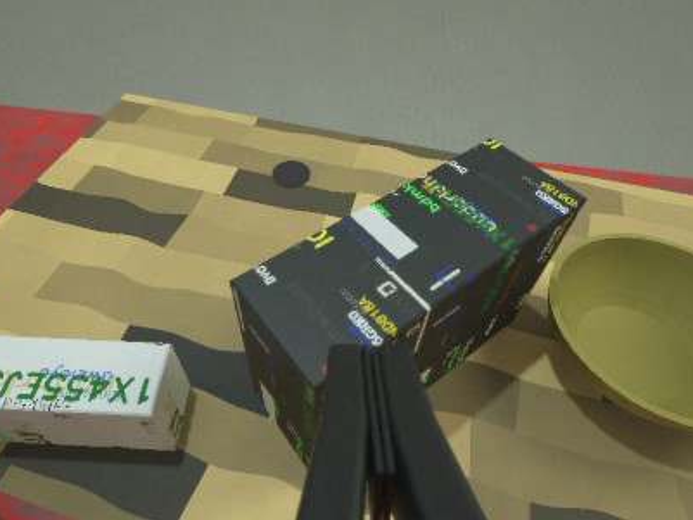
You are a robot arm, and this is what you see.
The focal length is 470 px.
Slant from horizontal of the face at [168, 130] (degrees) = 0
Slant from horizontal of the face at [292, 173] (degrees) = 0
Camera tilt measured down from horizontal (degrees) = 51
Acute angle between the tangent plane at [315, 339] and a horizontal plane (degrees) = 0
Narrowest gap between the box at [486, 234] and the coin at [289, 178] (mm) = 101
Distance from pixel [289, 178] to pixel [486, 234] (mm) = 168
